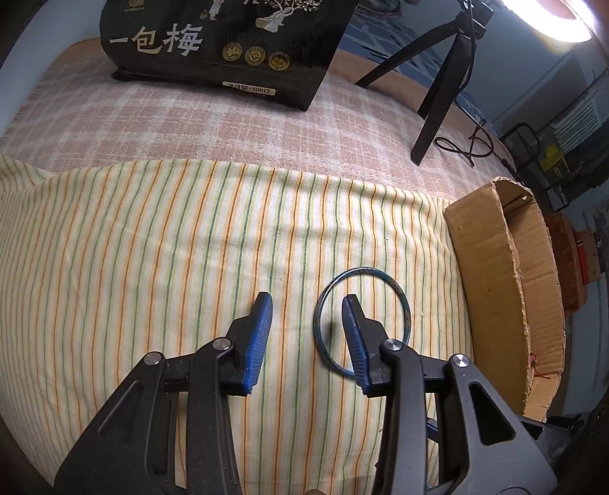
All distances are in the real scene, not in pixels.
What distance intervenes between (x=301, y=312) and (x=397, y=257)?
0.261 feet

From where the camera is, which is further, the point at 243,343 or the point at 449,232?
the point at 449,232

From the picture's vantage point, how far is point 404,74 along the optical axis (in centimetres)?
35.8

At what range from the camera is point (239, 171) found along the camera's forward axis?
5.59 inches

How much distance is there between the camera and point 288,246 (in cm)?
13.7

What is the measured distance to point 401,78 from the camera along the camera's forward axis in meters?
0.30

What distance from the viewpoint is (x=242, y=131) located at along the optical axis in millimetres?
158

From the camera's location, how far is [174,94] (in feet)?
0.50

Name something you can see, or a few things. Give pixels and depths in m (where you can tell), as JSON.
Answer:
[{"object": "bangle", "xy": [404, 305]}, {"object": "striped cloth", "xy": [152, 248], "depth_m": 0.111}]

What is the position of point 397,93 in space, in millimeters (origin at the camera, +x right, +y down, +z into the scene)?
(131, -210, 268)

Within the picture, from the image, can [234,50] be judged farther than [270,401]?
Yes

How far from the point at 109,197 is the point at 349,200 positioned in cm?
16.4

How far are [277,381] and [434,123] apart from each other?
26.1 cm

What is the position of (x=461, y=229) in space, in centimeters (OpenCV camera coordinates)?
(13.6, -0.9, 17.2)

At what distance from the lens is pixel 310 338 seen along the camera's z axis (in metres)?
0.12

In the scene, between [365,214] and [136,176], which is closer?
[136,176]

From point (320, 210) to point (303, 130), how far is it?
77mm

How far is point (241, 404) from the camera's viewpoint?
0.10 metres
